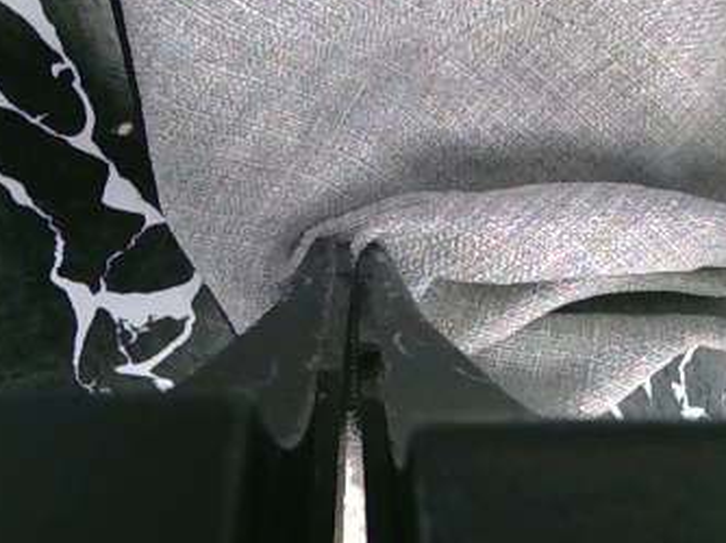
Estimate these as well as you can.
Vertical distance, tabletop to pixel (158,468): 4.5 in
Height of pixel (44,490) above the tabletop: 4.5 in
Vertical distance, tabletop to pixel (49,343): 0.0 in
